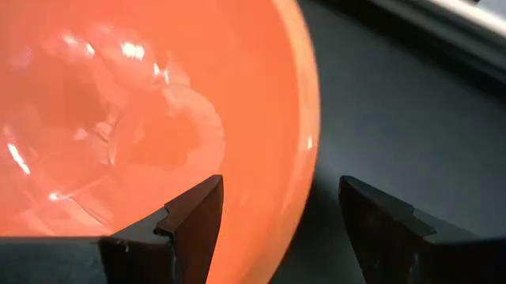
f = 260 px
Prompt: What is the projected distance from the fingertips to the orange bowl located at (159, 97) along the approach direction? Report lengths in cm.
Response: 8.1 cm

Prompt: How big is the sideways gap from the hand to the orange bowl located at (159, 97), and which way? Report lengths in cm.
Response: 7.5 cm to the left

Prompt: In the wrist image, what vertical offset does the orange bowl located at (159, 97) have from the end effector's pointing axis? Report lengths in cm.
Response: 2.3 cm up

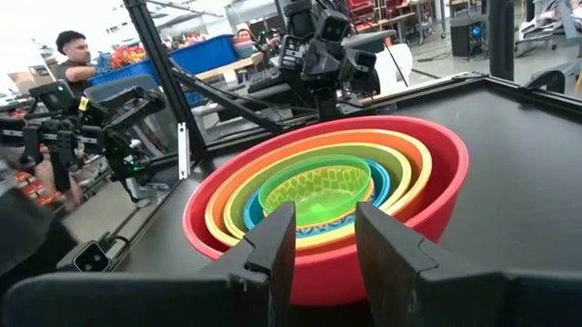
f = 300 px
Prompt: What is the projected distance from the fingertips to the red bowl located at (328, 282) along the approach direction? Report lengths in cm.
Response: 5.9 cm

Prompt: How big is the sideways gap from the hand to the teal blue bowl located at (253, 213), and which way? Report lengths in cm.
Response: 5.0 cm to the left

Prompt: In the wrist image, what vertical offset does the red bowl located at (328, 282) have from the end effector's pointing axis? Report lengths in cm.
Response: 8.6 cm down

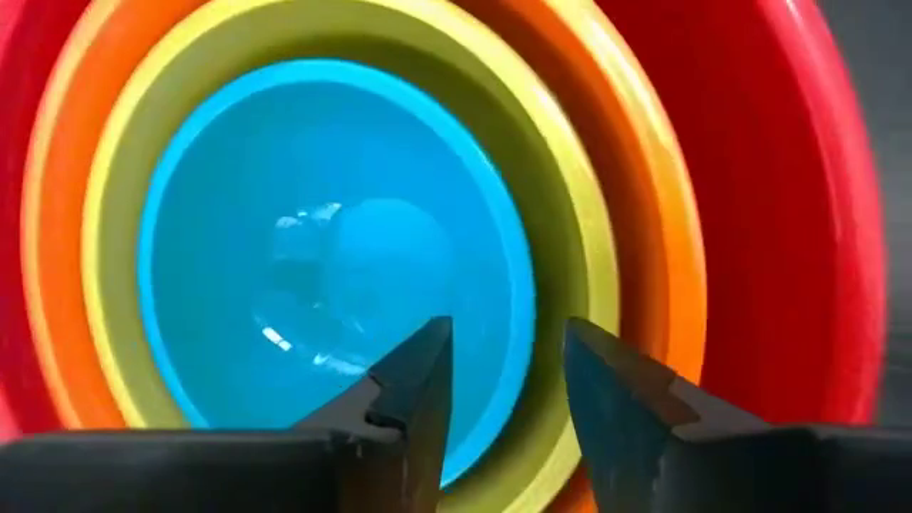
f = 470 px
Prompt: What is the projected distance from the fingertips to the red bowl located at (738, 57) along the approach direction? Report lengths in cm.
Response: 2.3 cm

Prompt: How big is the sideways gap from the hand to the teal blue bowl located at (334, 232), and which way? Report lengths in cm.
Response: 5.9 cm to the left

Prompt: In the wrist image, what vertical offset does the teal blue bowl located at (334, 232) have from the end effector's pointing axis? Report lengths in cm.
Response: 0.1 cm up

